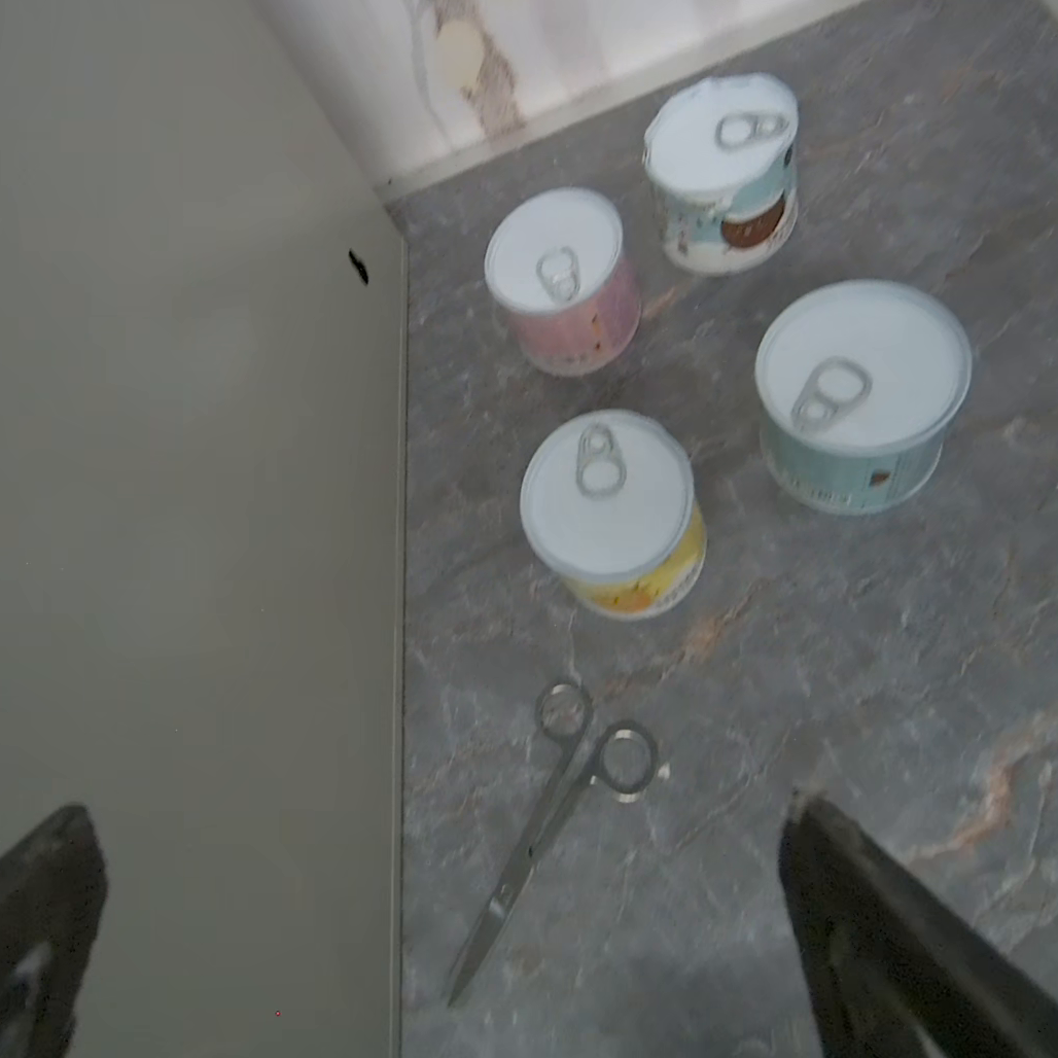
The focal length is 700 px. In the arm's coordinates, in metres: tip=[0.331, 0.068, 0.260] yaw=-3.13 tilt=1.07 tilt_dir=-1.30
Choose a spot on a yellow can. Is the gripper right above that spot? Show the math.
Yellow can: at (610, 513)
Where the gripper would land: (689, 884)
Gap right in the image ~ 0.000 m
Gap up in the image ~ 0.129 m
Image right, in the arm's axes = (cos(yaw), sin(yaw)) = (cos(-3.13), sin(-3.13)) = (-1.000, -0.012)
Image up, in the arm's axes = (-sin(yaw), cos(yaw)) = (0.012, -1.000)
Move = gap right * image right + gap up * image up = 0.000 * (-1.000, -0.012) + 0.129 * (0.012, -1.000) = (0.002, -0.129) m
New position = tip + move = (0.331, 0.068) + (0.002, -0.129) = (0.333, -0.061) m
Length of the move = sqrt(0.002**2 + (-0.129)**2) = 0.129 m
Lined up (within 0.02 m)? 0.129 >= 0.02, so no
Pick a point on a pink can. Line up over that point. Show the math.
Pink can: at (564, 279)
Where the gripper would land: (689, 884)
Gap right in the image ~ -0.006 m
Gap up in the image ~ 0.255 m
Image right, in the arm's axes = (cos(yaw), sin(yaw)) = (cos(-3.13), sin(-3.13)) = (-1.000, -0.012)
Image up, in the arm's axes = (-sin(yaw), cos(yaw)) = (0.012, -1.000)
Move = gap right * image right + gap up * image up = -0.006 * (-1.000, -0.012) + 0.255 * (0.012, -1.000) = (0.009, -0.255) m
New position = tip + move = (0.331, 0.068) + (0.009, -0.255) = (0.340, -0.187) m
Length of the move = sqrt(0.009**2 + (-0.255)**2) = 0.255 m
Lined up before moving (within 0.02 m)? 0.255 >= 0.02, so no
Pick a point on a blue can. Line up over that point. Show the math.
Blue can: at (859, 397)
Where the gripper would land: (689, 884)
Gap right in the image ~ 0.104 m
Gap up in the image ~ 0.156 m
Image right, in the arm's axes = (cos(yaw), sin(yaw)) = (cos(-3.13), sin(-3.13)) = (-1.000, -0.012)
Image up, in the arm's axes = (-sin(yaw), cos(yaw)) = (0.012, -1.000)
Move = gap right * image right + gap up * image up = 0.104 * (-1.000, -0.012) + 0.156 * (0.012, -1.000) = (-0.102, -0.157) m
New position = tip + move = (0.331, 0.068) + (-0.102, -0.157) = (0.229, -0.089) m
Length of the move = sqrt((-0.102)**2 + (-0.157)**2) = 0.187 m
Lined up before moving (within 0.02 m)? 0.187 >= 0.02, so no
